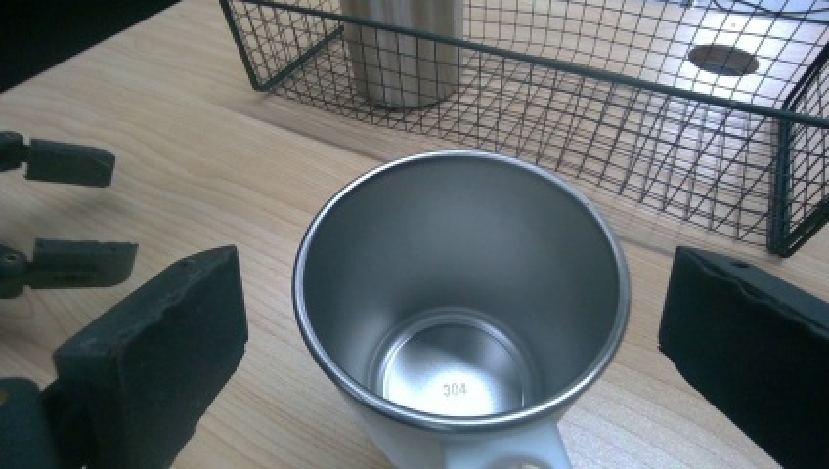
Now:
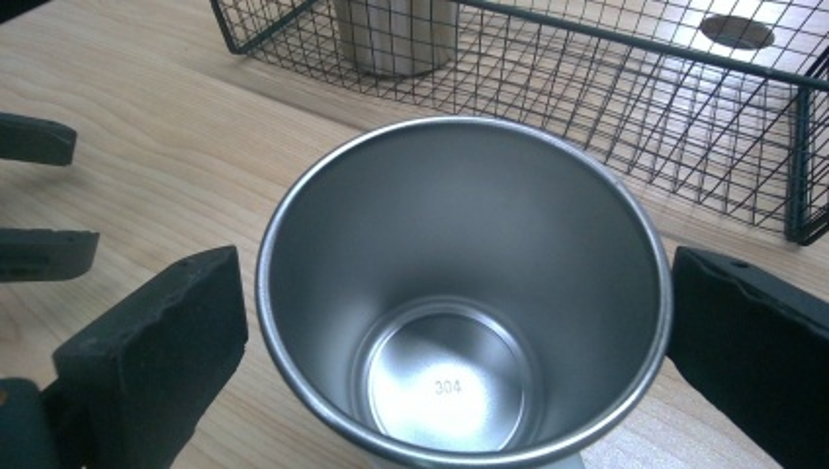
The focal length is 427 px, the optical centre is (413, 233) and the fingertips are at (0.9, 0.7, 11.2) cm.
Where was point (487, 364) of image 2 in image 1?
[491, 368]
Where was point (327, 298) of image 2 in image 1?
[350, 309]
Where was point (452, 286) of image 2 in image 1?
[458, 299]
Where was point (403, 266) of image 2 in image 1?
[412, 280]
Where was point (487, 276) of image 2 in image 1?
[489, 290]
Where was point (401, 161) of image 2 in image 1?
[410, 188]
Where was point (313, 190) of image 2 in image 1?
[337, 214]
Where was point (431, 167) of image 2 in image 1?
[434, 193]
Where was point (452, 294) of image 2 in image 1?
[459, 306]
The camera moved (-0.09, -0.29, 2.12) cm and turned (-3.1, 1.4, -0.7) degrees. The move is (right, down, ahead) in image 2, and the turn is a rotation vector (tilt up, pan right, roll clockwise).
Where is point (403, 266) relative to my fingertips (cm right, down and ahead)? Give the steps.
Same point in image 1: (412, 280)
Lens distortion: small
With the camera's turn undone = (412, 280) rotated by (3.1, -1.4, 0.7) degrees = (401, 257)
Disparity in y = 257 − 266 = -9 px, too small to triangulate
Depth by eye ≈ 14.9 cm
Right of the camera = (x − centre x) × depth / focal length = (403 − 413) × 14.9 / 427 = -0.3 cm
Down from the camera = (y − centre y) × depth / focal length = (266 − 233) × 14.9 / 427 = 1.2 cm
From the fingertips = (right, down, depth) − fingertips = (-0.3, 1.2, 14.9) − (0.9, 0.7, 11.2) = (-1.2, 0.5, 3.7) cm
Between the fingers? no
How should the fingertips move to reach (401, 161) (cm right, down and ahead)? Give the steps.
Same point in image 1: (410, 188)
Lens distortion: small
With the camera's turn undone = (410, 188) rotated by (3.1, -1.4, 0.7) degrees = (400, 164)
Disparity in y = 164 − 161 = 3 px, too small to triangulate
Depth by eye ≈ 12.3 cm
Right of the camera = (x − centre x) × depth / focal length = (401 − 413) × 12.3 / 427 = -0.3 cm
Down from the camera = (y − centre y) × depth / focal length = (161 − 233) × 12.3 / 427 = -2.1 cm
From the fingertips = (right, down, depth) − fingertips = (-0.3, -2.1, 12.3) − (0.9, 0.7, 11.2) = (-1.2, -2.8, 1.1) cm
Between the fingers? no
